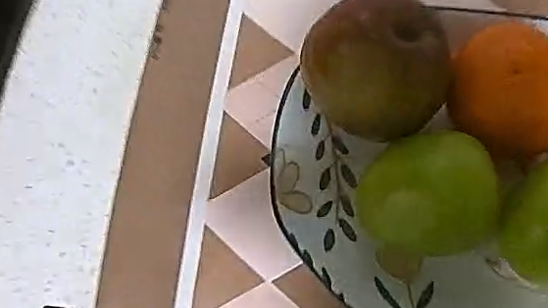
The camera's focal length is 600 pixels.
If the orange fruit at (x=515, y=82) is going to bump into the green fruit at (x=427, y=198) by moving sideways, it has to move which way in the picture, left or right?
A: right
B: left
B
Someone behind the camera is looking at the orange fruit at (x=515, y=82). Which way should they turn their head to see the green fruit at (x=427, y=198), left or right?
A: left
B: right
A
